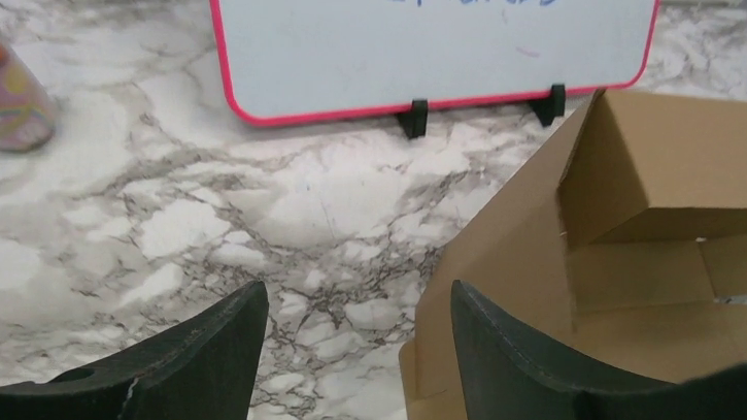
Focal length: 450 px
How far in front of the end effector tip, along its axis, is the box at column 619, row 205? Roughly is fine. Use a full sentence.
To be level with the box at column 619, row 205, the gripper must still advance 5 cm.
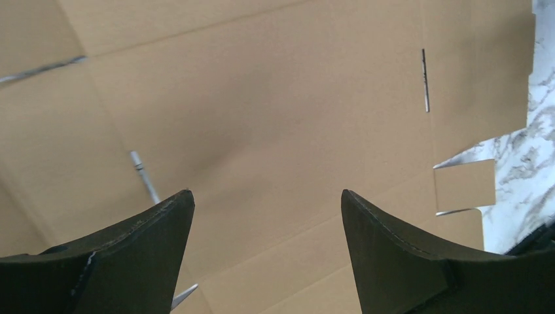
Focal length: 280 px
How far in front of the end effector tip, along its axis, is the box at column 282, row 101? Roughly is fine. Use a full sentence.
To be level with the box at column 282, row 101, the gripper must still advance 10 cm.
